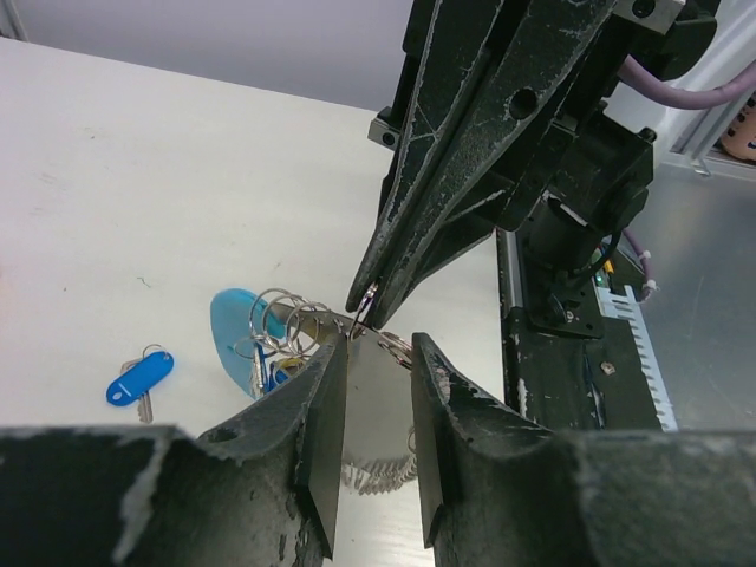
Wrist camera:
1. sideways offset the blue-tagged key at (148, 371) vs gripper
[a] right: 16.4 centimetres [b] left: 16.4 centimetres
b
2. How far forward of the tool tip is the blue-tagged key at (148, 371), along the tool axis?
[a] 7.9 centimetres [b] 5.0 centimetres
a
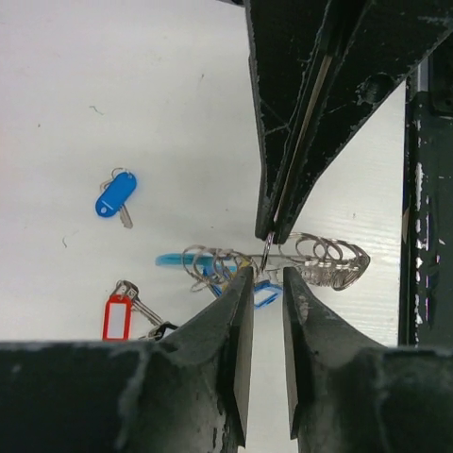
3. sideways offset the red tag vs gripper
[a] left: 13.0 centimetres [b] right: 13.0 centimetres
a
4. How far forward of the tool tip is the blue-tagged key at (123, 184), along the tool axis?
[a] 16.7 centimetres [b] 6.1 centimetres [c] 10.1 centimetres [d] 3.7 centimetres
a
